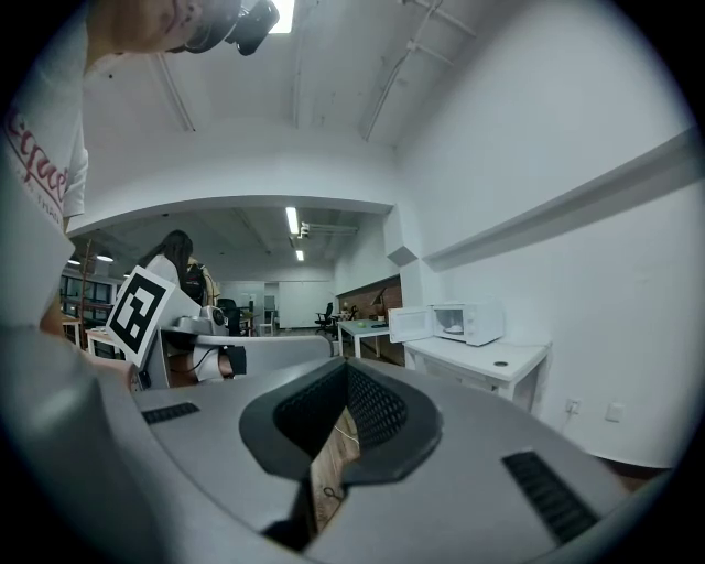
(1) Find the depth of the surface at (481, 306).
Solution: 2.6 ft
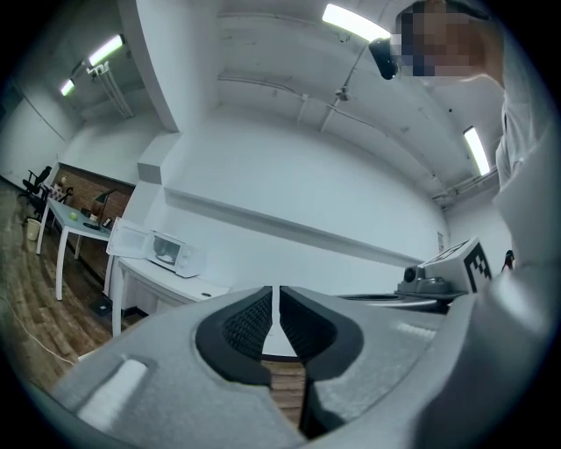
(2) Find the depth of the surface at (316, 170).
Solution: 5.1 ft
